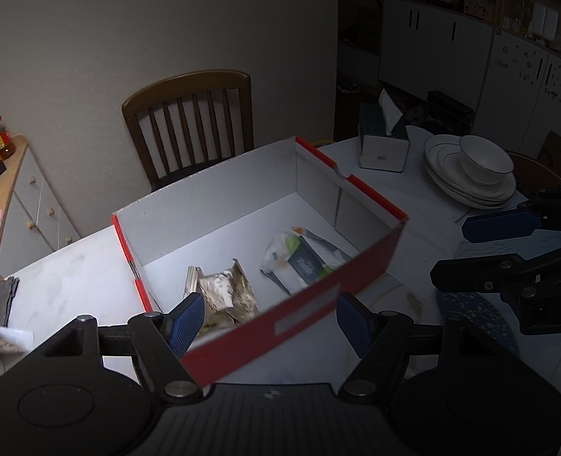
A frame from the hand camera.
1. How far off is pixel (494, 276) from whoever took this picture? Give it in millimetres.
114 mm
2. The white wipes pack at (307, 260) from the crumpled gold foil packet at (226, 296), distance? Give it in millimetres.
106 mm
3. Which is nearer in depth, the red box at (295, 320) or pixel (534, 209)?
pixel (534, 209)
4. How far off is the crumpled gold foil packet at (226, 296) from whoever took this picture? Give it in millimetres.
331 mm
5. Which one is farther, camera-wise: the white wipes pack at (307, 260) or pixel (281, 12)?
pixel (281, 12)
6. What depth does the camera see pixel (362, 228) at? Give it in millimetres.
390 mm
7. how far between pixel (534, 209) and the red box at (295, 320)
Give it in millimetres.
239 mm
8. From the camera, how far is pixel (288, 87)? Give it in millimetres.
1192 mm
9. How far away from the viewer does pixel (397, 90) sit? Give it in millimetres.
2365 mm
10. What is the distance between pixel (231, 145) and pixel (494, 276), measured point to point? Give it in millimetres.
1116 mm
